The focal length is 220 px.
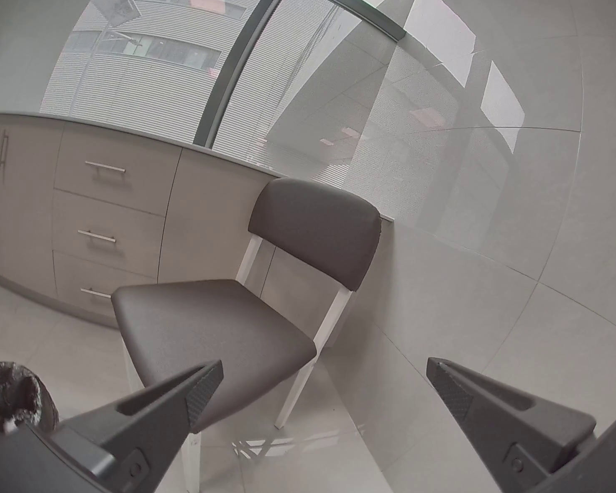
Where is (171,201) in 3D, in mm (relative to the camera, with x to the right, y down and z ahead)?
(-424, -141, 603)

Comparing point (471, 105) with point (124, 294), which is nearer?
point (124, 294)

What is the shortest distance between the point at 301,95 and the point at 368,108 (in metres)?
0.414

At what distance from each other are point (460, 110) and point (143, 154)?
1065mm

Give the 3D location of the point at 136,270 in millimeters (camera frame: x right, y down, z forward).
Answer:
(-597, 78, 634)

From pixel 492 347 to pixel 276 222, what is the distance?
0.651 meters

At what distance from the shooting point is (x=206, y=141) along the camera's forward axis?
0.924 meters

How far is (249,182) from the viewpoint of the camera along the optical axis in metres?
0.656

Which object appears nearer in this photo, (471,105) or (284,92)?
(471,105)

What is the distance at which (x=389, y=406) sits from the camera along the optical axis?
2.007 ft

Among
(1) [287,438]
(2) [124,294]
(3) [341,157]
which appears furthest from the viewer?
(3) [341,157]

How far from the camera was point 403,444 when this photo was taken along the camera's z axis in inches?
19.70

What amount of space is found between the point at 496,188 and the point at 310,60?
110.6 cm

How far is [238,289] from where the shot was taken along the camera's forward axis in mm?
619

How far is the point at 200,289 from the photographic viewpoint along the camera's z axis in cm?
53.5

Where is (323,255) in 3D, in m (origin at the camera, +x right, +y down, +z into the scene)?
(0.036, 0.020, 0.506)

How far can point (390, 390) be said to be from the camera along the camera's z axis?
0.632 meters

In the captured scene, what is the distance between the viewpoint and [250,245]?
67.9 cm

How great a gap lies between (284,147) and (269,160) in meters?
0.106

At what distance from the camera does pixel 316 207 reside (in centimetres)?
52.9

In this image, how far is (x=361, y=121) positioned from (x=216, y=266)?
1114 mm

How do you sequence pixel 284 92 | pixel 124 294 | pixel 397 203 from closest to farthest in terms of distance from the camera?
pixel 124 294
pixel 397 203
pixel 284 92
